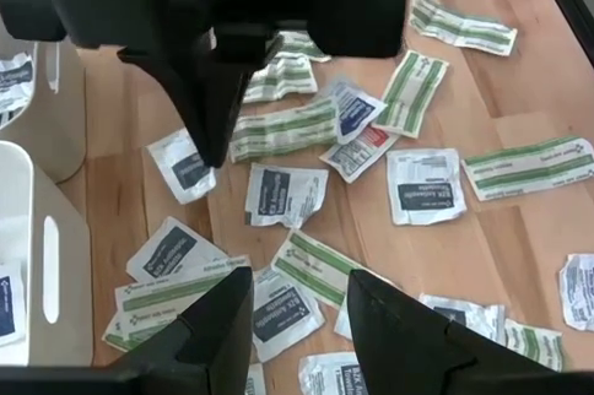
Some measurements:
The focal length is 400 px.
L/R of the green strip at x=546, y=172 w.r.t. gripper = Right
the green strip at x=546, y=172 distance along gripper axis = 18 centimeters
